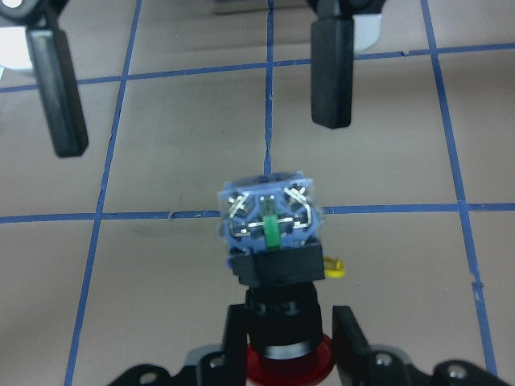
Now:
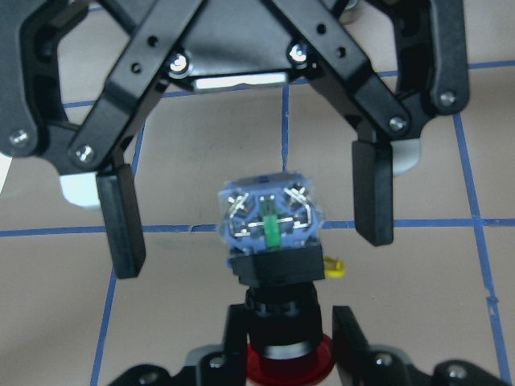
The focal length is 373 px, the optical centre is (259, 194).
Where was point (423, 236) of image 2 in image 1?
[409, 221]
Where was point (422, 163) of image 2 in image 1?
[408, 148]
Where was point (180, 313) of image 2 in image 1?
[160, 303]
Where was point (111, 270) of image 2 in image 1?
[86, 259]
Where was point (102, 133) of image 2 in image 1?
moved
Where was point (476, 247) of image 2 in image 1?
[462, 232]
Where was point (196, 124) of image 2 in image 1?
[176, 106]
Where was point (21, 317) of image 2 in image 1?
out of view
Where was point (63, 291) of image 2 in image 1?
[36, 282]
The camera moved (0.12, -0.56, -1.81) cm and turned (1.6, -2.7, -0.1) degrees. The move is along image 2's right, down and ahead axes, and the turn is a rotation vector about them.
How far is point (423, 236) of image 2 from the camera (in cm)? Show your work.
In image 1: (409, 221)
Lens distortion: small
Corrected for the turn = (409, 221) rotated by (-1.6, 2.7, 0.1) degrees = (430, 232)
Shift in x = 430 − 423 = 7 px, too small to triangulate
Estimated depth ≈ 46.6 cm
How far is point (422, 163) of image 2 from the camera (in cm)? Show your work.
In image 1: (408, 148)
Lens distortion: small
Corrected for the turn = (408, 148) rotated by (-1.6, 2.7, 0.1) degrees = (428, 158)
Shift in x = 428 − 422 = 6 px, too small to triangulate
Estimated depth ≈ 50.3 cm
